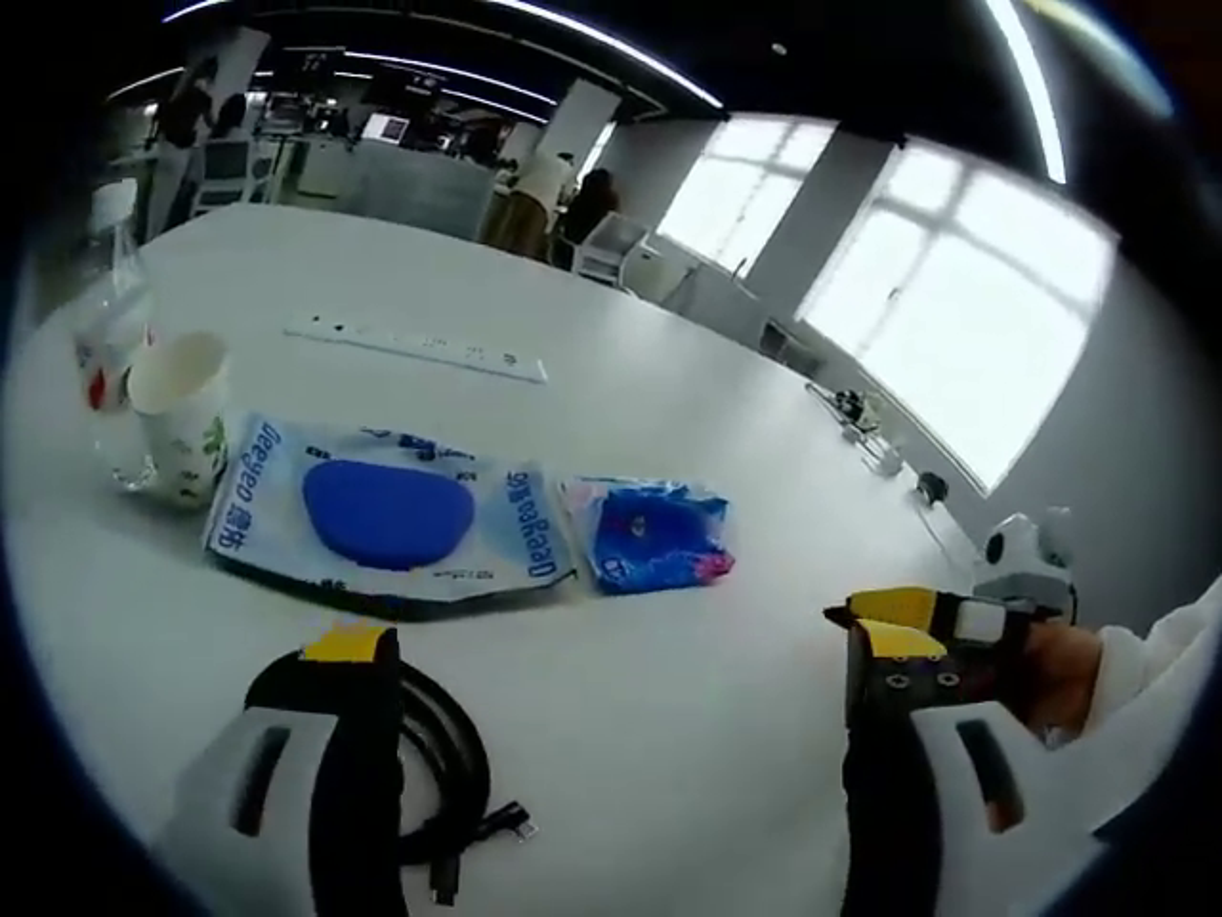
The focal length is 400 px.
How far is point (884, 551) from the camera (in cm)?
54.1
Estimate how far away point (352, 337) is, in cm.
32.4
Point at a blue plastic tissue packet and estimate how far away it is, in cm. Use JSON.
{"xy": [646, 533], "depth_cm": 29.5}
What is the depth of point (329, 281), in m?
0.381
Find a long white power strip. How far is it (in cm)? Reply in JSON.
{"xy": [329, 329], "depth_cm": 31.4}
